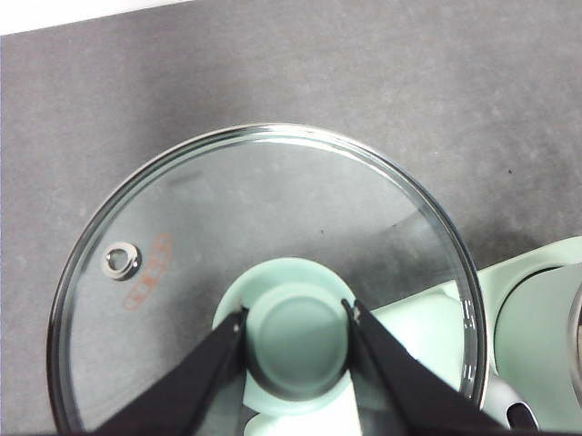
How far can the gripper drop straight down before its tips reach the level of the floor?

26.2cm.

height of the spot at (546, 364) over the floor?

11.4cm.

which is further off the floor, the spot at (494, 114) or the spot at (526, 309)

The spot at (526, 309).

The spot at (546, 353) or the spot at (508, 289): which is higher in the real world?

The spot at (546, 353).

